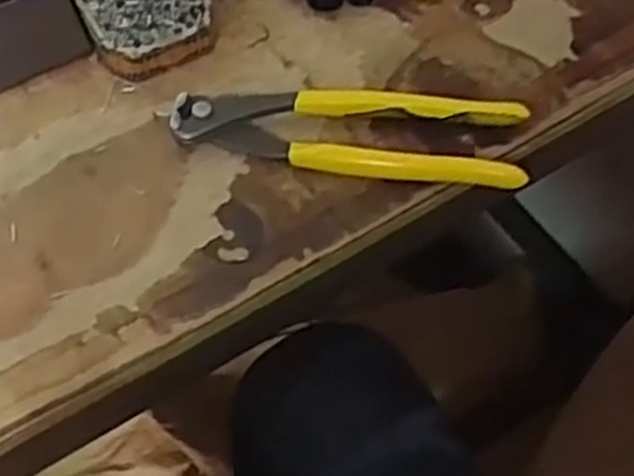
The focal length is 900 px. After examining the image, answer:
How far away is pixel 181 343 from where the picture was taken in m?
0.384

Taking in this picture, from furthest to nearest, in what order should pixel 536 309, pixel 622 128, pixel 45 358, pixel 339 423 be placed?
1. pixel 536 309
2. pixel 622 128
3. pixel 339 423
4. pixel 45 358

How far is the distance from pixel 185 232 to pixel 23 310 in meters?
0.079

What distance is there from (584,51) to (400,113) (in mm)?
104

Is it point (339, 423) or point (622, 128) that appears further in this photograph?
point (622, 128)

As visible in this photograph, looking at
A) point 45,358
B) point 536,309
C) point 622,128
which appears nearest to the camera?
point 45,358

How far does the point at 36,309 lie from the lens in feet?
1.284

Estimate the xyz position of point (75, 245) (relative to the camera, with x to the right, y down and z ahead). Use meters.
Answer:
(-0.111, 0.003, 0.406)

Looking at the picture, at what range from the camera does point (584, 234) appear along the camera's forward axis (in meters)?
0.955

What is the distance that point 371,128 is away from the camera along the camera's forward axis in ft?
1.427

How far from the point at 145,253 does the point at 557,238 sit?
0.684 meters

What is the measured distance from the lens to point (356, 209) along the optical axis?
16.20 inches

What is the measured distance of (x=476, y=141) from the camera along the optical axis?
0.434 m

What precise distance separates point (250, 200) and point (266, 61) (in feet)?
0.284

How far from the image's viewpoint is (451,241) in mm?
1086

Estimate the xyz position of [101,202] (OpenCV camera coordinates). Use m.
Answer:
(-0.101, -0.017, 0.418)

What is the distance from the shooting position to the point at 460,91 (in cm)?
45.0

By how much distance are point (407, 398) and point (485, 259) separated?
667 millimetres

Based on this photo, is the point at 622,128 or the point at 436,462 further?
the point at 622,128

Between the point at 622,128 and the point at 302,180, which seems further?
the point at 622,128

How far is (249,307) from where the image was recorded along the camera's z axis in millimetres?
394

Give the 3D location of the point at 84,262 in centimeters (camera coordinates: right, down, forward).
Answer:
(-10.5, 1.1, 40.1)
